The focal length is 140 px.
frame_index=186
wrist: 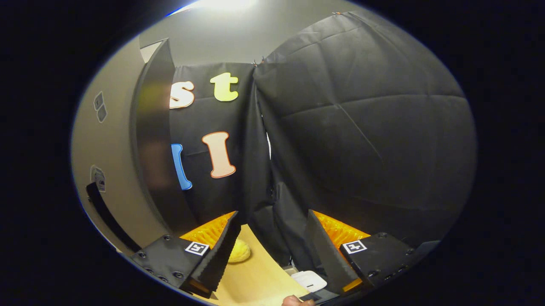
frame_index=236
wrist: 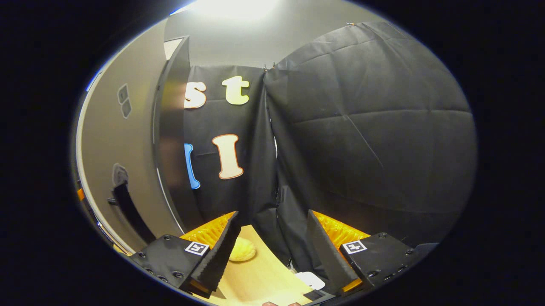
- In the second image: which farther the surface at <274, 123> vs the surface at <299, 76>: The surface at <274, 123>.
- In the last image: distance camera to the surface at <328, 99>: 0.49m.
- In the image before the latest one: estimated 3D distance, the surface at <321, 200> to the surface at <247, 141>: 0.59m.
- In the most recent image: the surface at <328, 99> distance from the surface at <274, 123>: 0.42m.
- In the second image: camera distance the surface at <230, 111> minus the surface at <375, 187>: 0.43m.
